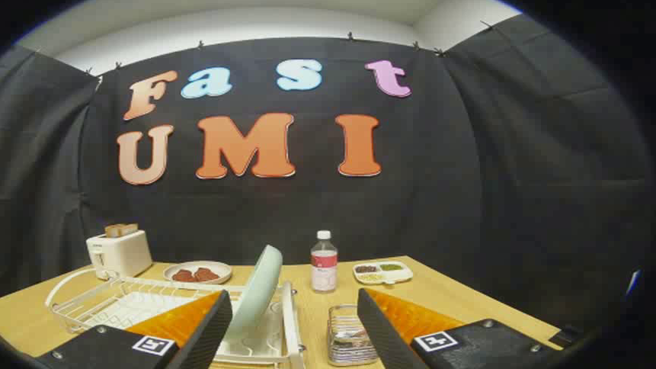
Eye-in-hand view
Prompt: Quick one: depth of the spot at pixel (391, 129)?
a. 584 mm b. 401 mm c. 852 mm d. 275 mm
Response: c. 852 mm

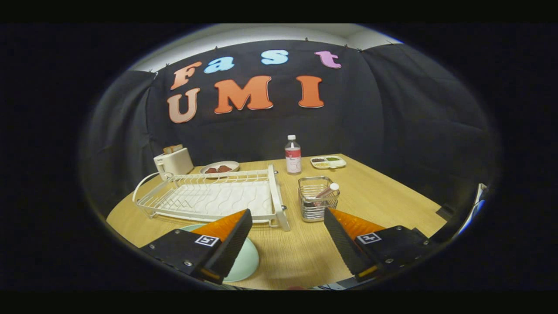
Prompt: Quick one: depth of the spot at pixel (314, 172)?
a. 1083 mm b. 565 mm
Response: b. 565 mm

